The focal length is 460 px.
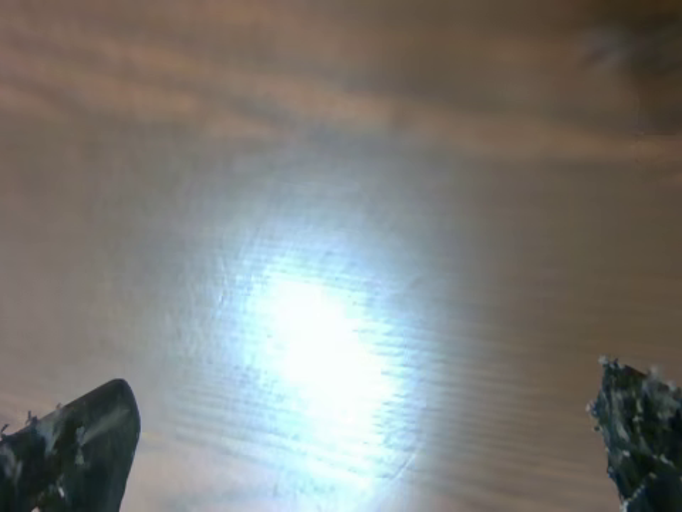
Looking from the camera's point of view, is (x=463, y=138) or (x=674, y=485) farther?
(x=463, y=138)

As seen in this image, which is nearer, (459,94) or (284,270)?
(459,94)

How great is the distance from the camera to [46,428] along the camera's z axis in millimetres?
73

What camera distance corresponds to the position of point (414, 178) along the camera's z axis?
0.611 feet

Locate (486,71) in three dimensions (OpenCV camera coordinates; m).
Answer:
(0.054, -0.068, 0.169)

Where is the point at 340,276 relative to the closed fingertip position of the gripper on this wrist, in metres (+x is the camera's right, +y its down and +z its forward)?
(-0.003, -0.025, 0.112)

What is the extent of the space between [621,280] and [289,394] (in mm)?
160

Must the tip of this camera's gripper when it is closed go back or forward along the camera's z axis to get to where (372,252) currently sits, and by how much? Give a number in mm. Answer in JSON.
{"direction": "forward", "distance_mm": 105}

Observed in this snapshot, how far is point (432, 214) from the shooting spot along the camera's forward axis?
0.622ft

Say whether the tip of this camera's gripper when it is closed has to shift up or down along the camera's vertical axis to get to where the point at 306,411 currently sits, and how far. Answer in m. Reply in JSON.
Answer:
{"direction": "down", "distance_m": 0.044}

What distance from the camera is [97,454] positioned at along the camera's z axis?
0.276ft

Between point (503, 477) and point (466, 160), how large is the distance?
0.516 ft

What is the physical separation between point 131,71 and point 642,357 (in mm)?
248

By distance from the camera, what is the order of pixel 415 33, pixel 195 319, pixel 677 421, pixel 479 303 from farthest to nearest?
1. pixel 195 319
2. pixel 479 303
3. pixel 415 33
4. pixel 677 421

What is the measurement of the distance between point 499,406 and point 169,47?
212mm

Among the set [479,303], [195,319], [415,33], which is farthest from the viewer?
[195,319]

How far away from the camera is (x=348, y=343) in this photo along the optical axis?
0.217 metres

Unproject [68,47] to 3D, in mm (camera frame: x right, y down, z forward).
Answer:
(-114, -88, 195)

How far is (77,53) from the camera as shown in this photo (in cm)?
19.6

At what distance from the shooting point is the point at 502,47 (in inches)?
6.49

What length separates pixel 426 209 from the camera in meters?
0.190

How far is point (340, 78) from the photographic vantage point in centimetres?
17.9

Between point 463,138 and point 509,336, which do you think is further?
point 509,336

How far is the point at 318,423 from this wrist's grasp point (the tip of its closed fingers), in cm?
15.0

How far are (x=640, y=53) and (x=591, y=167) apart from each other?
41mm

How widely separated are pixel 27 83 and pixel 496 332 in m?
0.233

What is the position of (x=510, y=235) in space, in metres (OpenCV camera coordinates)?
(0.070, -0.008, 0.186)
